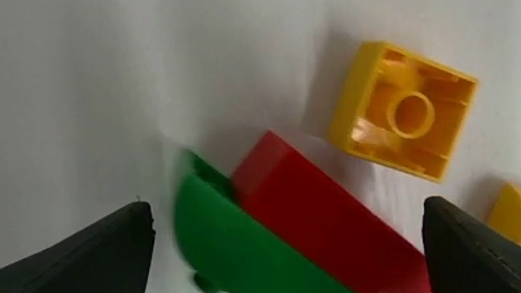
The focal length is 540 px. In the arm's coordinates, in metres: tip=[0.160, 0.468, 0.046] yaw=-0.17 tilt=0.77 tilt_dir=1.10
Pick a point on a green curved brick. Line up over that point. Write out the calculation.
Green curved brick: pixel (238, 258)
Where the gripper would land: (287, 212)
Error right in the picture ≈ -0.016 m
Error up in the picture ≈ -0.007 m
Picture right, in the arm's axes = (cos(yaw), sin(yaw)) = (cos(-0.17), sin(-0.17)) = (0.986, -0.169)
Picture up, in the arm's axes = (-sin(yaw), cos(yaw)) = (0.169, 0.986)
Move = error right × picture right + error up × picture up = -0.016 × (0.986, -0.169) + (-0.007) × (0.169, 0.986) = (-0.017, -0.004) m
Goal = tip + move = (0.160, 0.468) + (-0.017, -0.004) = (0.143, 0.464) m
Length of the move = √((-0.017)² + (-0.004)²) = 0.017 m
Lined up before the move (within 0.02 m)? 0.017 < 0.02, so yes
